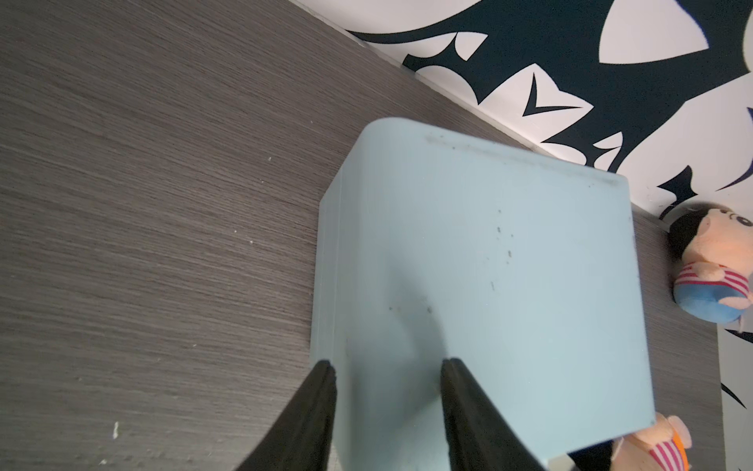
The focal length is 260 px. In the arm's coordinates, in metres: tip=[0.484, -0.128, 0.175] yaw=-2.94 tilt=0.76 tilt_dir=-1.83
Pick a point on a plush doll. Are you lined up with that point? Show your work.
Plush doll: pixel (652, 450)
Where the gripper would land if lowered straight down: (382, 375)
Offset right in the image ≈ 0.353 m
Offset up in the image ≈ -0.140 m
Image right, in the arm's axes = (cos(yaw), sin(yaw)) = (cos(-2.94), sin(-2.94)) = (-0.980, -0.200)
Image up, in the arm's axes = (-sin(yaw), cos(yaw)) = (0.200, -0.980)
Move = offset right × image right + offset up × image up = 0.353 × (-0.980, -0.200) + (-0.140) × (0.200, -0.980) = (-0.374, 0.067) m
Target = tip + move = (0.484, -0.128) + (-0.374, 0.067) = (0.110, -0.061) m
Distance to move = √((-0.374)² + 0.067²) = 0.380 m
Lined up (within 0.02 m)? 0.380 ≥ 0.02, so no
